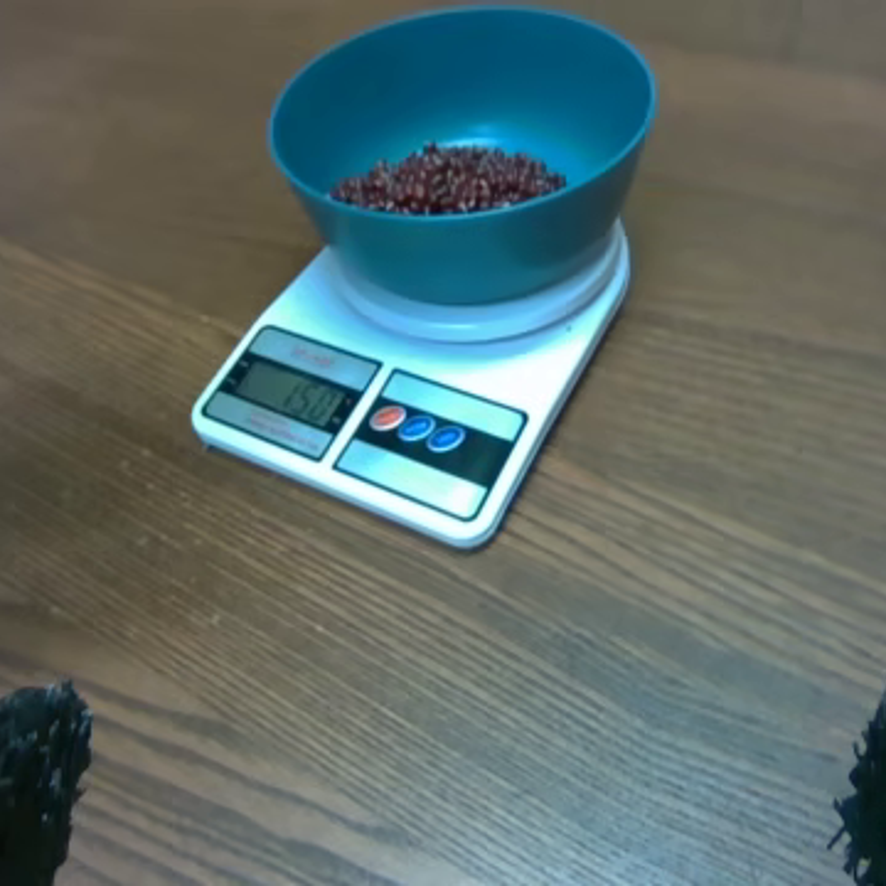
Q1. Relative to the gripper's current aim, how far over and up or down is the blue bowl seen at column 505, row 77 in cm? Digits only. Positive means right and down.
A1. [+1.0, -7.1]

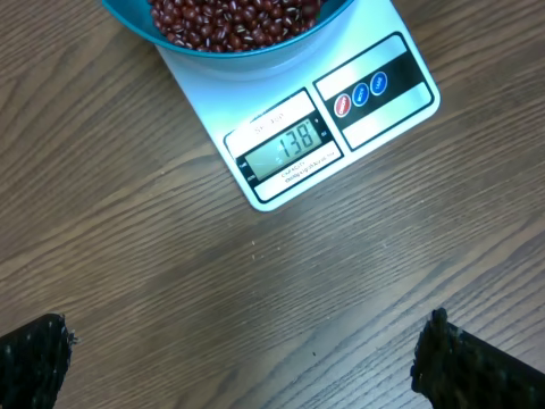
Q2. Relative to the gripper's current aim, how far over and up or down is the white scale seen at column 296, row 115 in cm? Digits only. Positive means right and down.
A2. [+3.3, -1.6]

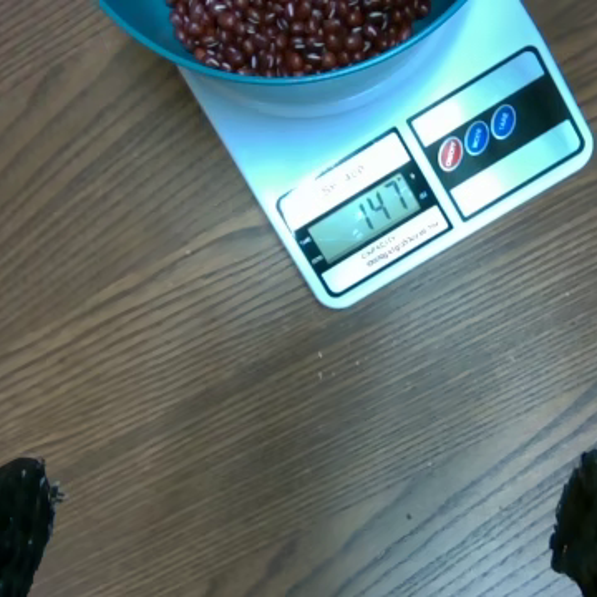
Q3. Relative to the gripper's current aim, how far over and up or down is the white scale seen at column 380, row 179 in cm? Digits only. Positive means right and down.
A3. [+3.2, -1.1]

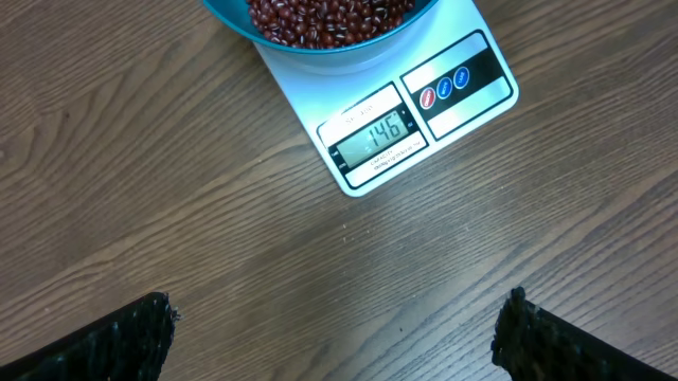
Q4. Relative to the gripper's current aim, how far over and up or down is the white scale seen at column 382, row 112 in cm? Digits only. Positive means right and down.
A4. [+3.2, -1.2]

